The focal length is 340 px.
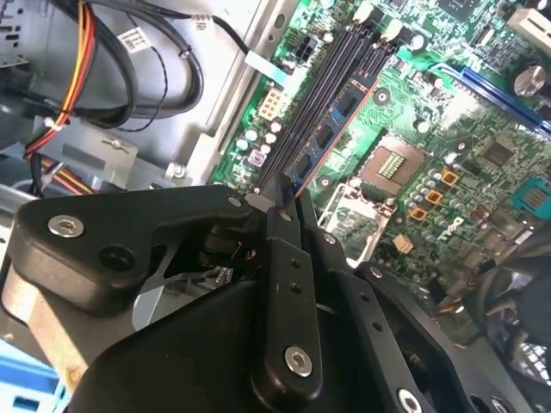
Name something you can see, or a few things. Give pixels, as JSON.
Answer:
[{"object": "ram", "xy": [337, 110]}]

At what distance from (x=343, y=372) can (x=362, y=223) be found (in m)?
0.225

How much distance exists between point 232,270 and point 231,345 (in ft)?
0.146

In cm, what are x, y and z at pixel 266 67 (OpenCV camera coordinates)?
(-0.5, -8.6, 21.1)

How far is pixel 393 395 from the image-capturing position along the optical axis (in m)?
0.062

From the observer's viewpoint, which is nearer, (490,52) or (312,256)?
(312,256)

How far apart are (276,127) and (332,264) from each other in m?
0.148

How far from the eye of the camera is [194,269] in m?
0.104

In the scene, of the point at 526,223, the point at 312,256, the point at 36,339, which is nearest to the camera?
the point at 36,339

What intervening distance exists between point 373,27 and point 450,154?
0.377 feet

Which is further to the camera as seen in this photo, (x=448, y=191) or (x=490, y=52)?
(x=448, y=191)

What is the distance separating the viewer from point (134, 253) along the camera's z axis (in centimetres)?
7.1

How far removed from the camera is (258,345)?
0.216ft

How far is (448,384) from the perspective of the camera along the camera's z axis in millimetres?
81

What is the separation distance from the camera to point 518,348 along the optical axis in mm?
214

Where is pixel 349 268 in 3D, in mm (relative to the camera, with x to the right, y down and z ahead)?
(24, 20, 112)

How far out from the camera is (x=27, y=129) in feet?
0.691

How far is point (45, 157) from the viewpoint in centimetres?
21.5
